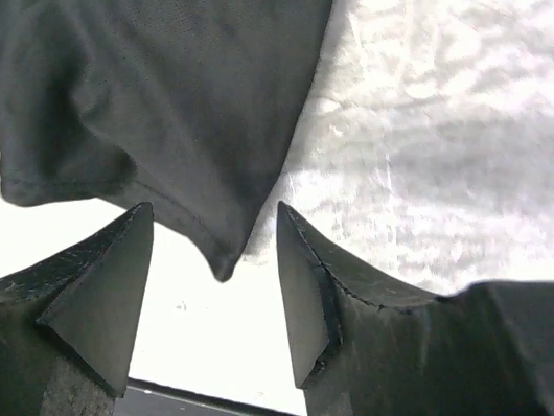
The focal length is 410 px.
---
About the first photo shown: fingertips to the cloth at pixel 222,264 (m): 0.064
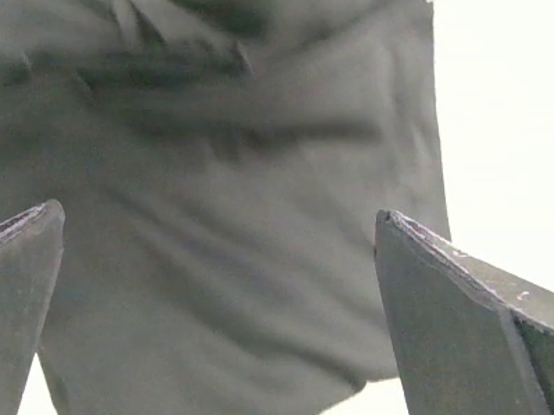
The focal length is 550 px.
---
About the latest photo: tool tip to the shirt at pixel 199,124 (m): 0.108
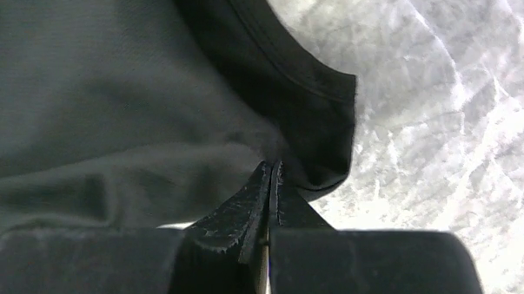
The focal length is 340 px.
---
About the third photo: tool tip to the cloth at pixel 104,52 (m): 0.089
